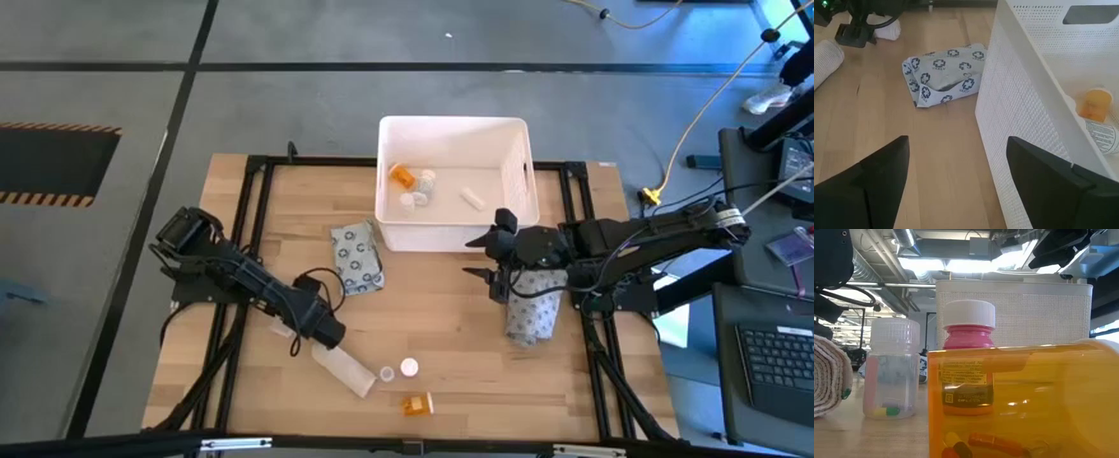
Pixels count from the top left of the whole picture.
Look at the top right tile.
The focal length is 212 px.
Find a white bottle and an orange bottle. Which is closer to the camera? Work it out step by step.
White bottle: at (1110, 140), depth ≈ 32.4 cm
Orange bottle: at (1095, 103), depth ≈ 38.0 cm
Depths: 32.4 < 38.0
Closer: white bottle
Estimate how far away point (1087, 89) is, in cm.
39.9
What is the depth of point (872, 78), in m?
0.421
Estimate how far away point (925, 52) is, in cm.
47.8
